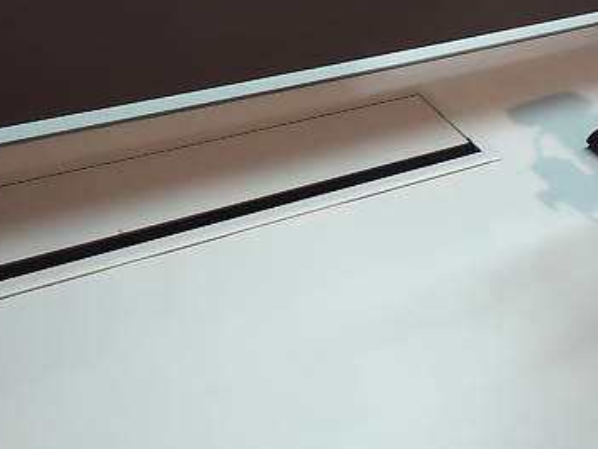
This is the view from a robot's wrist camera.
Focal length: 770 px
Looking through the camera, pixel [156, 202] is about 53.9 centimeters away.
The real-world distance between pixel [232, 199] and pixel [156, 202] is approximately 5.2 centimeters.
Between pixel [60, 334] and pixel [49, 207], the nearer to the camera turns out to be pixel [60, 334].
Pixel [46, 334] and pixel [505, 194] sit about 33.2 centimeters from each other.
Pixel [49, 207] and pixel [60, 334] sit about 11.6 centimeters from each other.
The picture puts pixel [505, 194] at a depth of 56.7 centimeters.
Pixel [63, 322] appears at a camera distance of 45.3 centimeters.
